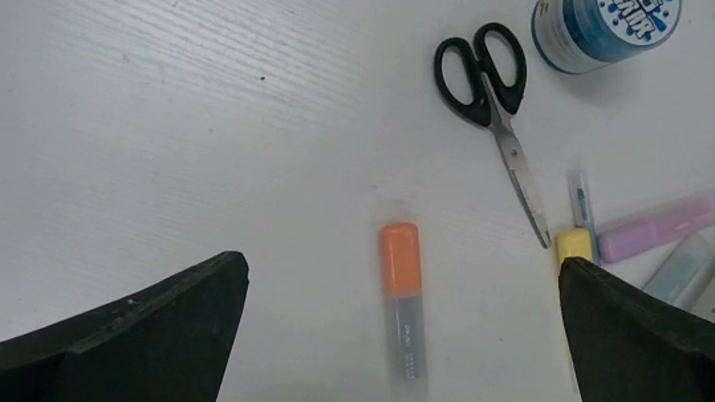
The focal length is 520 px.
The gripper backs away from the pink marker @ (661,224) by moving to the left.
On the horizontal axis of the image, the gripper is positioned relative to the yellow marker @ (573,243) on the left.
